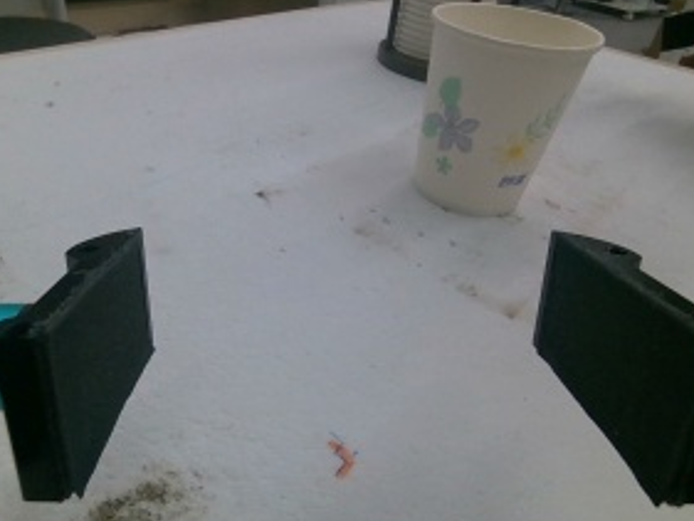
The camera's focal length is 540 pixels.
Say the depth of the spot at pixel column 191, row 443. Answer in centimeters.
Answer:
14cm
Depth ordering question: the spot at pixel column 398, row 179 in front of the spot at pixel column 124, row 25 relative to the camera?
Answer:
Yes
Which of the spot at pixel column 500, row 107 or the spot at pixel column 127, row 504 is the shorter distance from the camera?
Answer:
The spot at pixel column 127, row 504
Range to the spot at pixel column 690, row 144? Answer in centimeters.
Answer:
38cm
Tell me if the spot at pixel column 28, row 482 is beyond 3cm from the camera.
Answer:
Yes
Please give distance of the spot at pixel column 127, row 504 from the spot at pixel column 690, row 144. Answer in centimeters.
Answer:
41cm
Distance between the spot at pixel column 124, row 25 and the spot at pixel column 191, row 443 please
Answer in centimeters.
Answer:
282cm
